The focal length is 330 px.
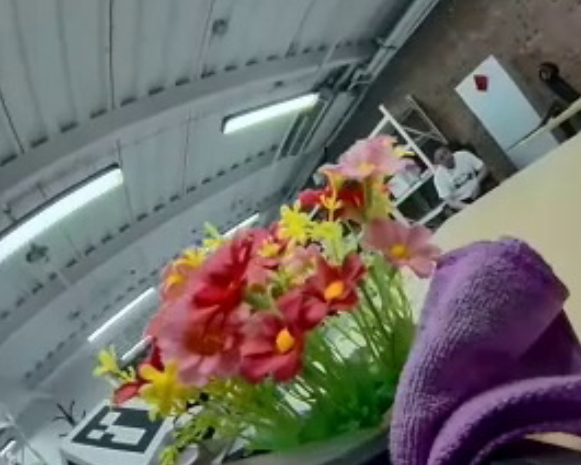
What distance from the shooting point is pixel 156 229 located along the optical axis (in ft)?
15.08

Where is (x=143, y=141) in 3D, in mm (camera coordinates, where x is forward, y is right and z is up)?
(3187, -1365, 819)

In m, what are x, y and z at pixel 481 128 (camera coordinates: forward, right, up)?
(3.516, 2.205, 1.356)

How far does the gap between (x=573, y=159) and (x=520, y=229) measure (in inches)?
10.38

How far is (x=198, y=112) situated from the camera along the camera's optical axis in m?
3.31

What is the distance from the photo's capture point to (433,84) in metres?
3.81

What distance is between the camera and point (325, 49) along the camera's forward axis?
3.84m

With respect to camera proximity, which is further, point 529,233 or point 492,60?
point 492,60

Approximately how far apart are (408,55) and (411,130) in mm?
1012

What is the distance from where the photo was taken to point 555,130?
2321 millimetres

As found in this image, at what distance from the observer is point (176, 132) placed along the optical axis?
357.1 centimetres

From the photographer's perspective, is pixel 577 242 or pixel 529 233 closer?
pixel 577 242

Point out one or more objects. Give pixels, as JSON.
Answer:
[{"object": "purple cloth", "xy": [483, 371]}]

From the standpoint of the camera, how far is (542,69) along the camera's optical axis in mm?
2205

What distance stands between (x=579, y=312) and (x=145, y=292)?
579.2 centimetres

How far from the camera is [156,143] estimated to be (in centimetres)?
349.2

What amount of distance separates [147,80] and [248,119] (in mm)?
1065
